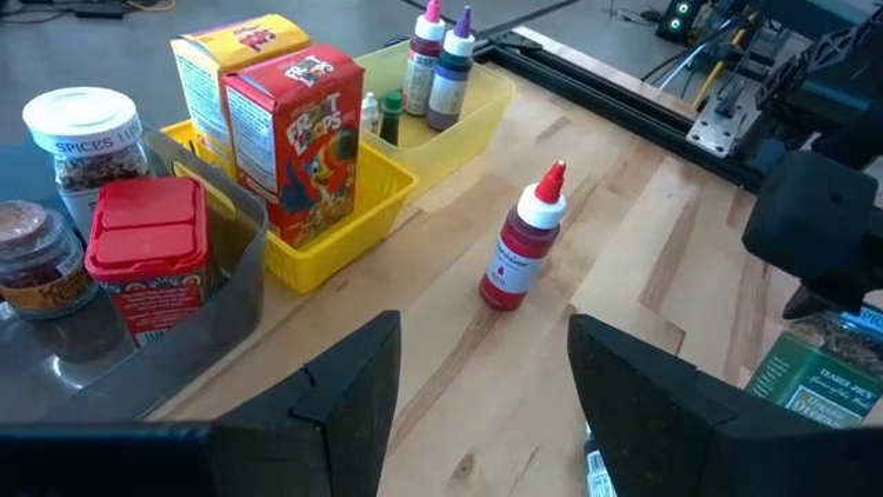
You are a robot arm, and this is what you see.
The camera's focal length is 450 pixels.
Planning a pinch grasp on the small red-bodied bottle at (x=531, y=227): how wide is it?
3.2 cm
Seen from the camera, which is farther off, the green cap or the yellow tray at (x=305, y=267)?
The green cap
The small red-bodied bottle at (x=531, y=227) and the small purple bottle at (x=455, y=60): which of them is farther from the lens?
The small purple bottle
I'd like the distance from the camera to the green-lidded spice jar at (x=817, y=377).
24.8 cm
